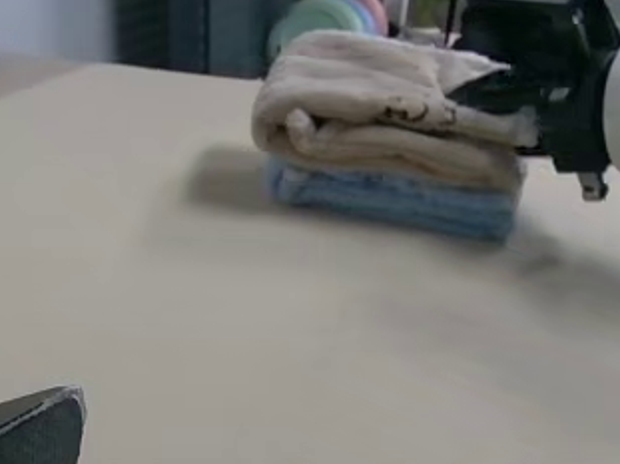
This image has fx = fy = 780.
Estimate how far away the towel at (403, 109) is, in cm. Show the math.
Actual size: about 15.1 cm
Edge pixels: (259, 92), (535, 125)
Size in the image = sqrt((535 - 259)^2 + (125 - 92)^2) = 278 px
Distance = focal length * actual size / size in the image = 780 * 15.1 / 278 = 42.4 cm
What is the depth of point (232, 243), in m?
0.405
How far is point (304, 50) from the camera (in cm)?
48.8
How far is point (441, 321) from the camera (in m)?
0.341
